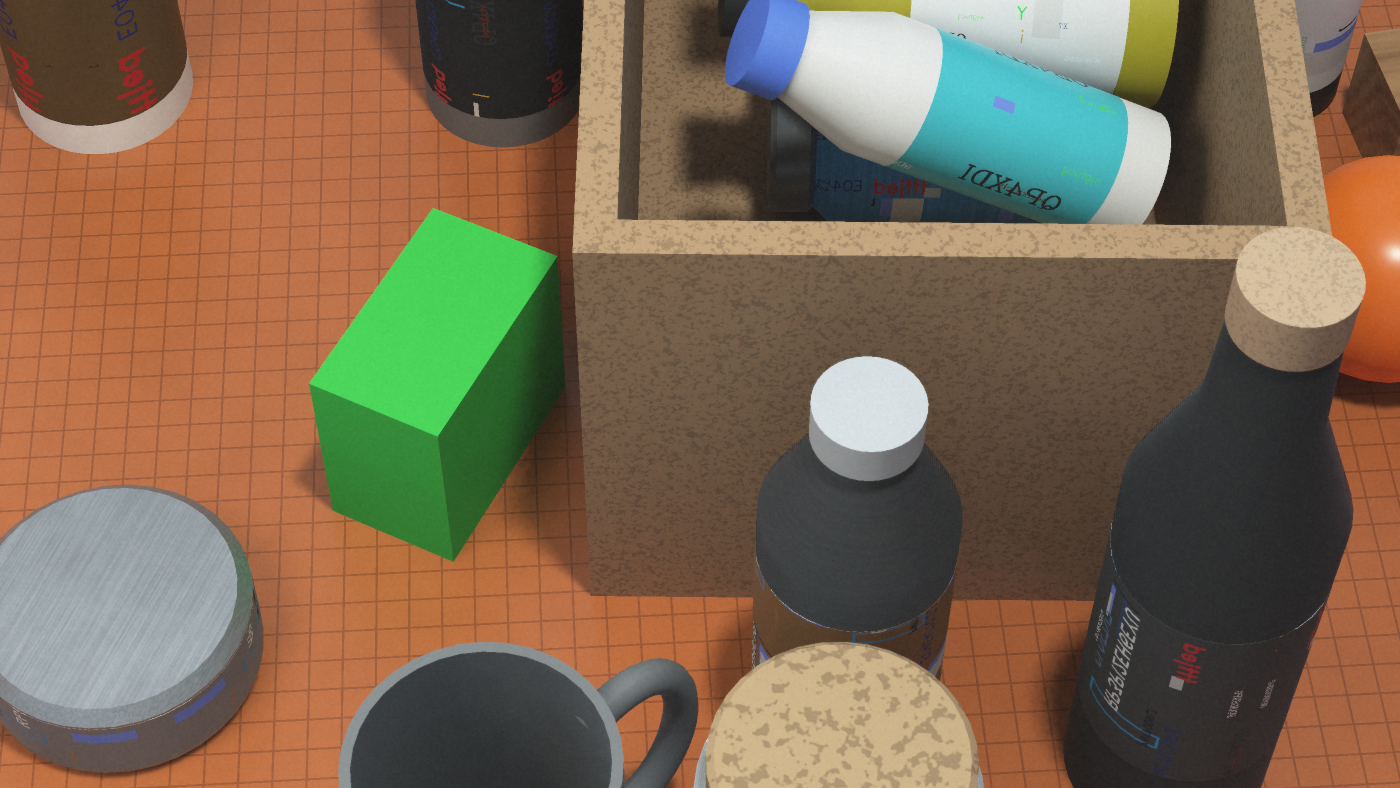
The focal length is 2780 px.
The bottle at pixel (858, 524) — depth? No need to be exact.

72 cm from the camera.

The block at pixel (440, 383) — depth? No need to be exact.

83 cm from the camera.

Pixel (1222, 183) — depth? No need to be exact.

83 cm from the camera.

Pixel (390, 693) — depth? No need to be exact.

73 cm from the camera.

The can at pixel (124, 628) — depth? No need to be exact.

82 cm from the camera.

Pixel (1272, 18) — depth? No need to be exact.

78 cm from the camera.

